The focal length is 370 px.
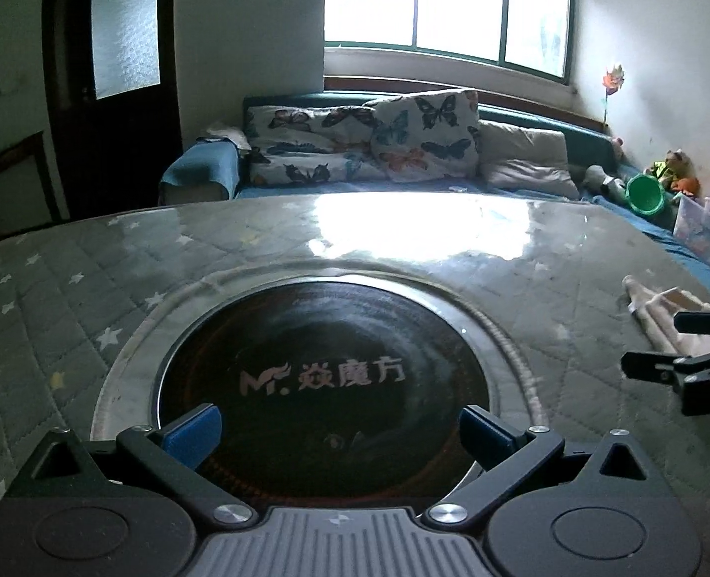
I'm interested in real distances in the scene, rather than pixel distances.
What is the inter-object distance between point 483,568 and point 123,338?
0.299 metres

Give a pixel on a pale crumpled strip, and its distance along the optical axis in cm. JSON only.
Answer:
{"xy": [658, 315], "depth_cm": 30.4}

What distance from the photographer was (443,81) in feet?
7.668

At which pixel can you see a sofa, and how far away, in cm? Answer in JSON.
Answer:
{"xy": [587, 135], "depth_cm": 192.4}

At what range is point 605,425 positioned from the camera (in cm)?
20.3

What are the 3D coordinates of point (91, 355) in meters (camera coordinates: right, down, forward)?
(-0.211, 0.050, 0.238)

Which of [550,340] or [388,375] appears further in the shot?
[550,340]

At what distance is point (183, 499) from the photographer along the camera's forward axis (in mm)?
58

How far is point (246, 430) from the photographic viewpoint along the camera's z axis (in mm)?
205

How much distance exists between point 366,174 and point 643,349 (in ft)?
4.851

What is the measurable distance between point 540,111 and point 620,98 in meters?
0.709

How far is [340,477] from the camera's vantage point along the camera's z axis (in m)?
0.182

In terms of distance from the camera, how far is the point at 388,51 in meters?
2.190

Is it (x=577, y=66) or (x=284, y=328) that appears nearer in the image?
(x=284, y=328)

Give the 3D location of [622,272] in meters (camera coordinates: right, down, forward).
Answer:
(0.354, -0.029, 0.396)

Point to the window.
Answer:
[443, 6]

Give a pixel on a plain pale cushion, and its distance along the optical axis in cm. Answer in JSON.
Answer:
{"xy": [523, 156], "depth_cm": 179.0}

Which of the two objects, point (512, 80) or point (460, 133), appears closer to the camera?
point (460, 133)

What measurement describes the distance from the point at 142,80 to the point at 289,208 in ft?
7.435

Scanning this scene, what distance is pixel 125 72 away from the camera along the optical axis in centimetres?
179.1

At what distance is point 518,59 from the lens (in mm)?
2390
